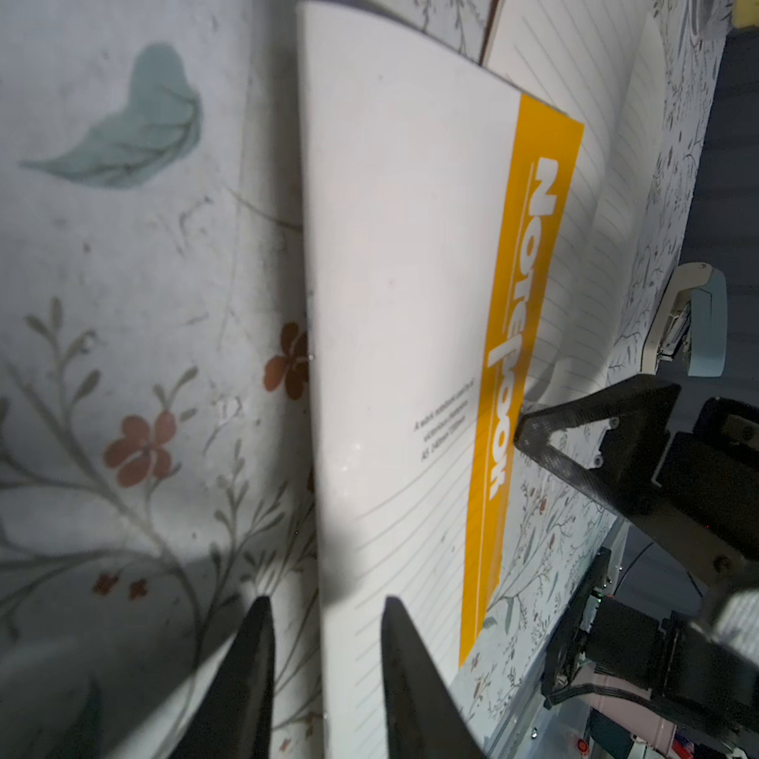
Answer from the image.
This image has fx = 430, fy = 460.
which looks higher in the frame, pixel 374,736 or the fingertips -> In the frame, the fingertips appear higher than pixel 374,736.
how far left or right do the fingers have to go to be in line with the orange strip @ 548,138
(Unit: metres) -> Estimate: 0.078 metres to the right.
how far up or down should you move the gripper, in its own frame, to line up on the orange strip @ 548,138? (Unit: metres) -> Move 0.091 metres up.
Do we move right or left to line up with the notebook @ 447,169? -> The notebook @ 447,169? right.
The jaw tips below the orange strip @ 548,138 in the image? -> Yes.
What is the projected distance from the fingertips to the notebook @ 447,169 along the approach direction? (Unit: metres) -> 0.053 metres in the pointing direction.
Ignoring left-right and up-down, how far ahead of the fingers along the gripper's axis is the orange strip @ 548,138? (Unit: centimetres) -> Around 10.6 centimetres forward.
